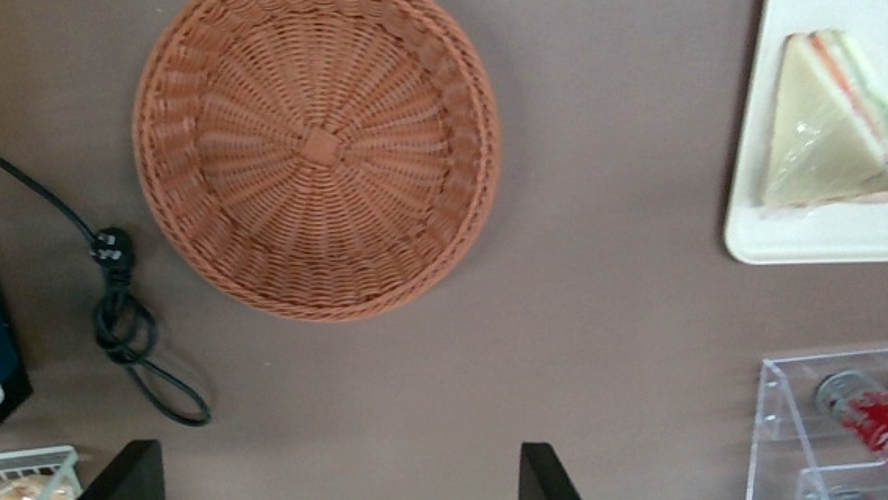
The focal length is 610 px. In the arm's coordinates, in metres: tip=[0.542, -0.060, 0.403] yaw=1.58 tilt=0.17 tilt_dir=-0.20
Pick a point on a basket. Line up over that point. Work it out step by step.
Basket: pixel (315, 127)
Where the gripper would land: (389, 170)
Gap right in the image ~ -0.063 m
Gap up in the image ~ 0.038 m
Image right, in the arm's axes = (cos(yaw), sin(yaw)) = (cos(1.58), sin(1.58)) = (-0.009, 1.000)
Image up, in the arm's axes = (-sin(yaw), cos(yaw)) = (-1.000, -0.009)
Move = gap right * image right + gap up * image up = -0.063 * (-0.009, 1.000) + 0.038 * (-1.000, -0.009) = (-0.037, -0.063) m
Target = tip + move = (0.542, -0.060) + (-0.037, -0.063) = (0.505, -0.123) m
Distance to move = sqrt((-0.037)**2 + (-0.063)**2) = 0.073 m
Lined up to begin with (within 0.02 m)? 0.073 >= 0.02, so no
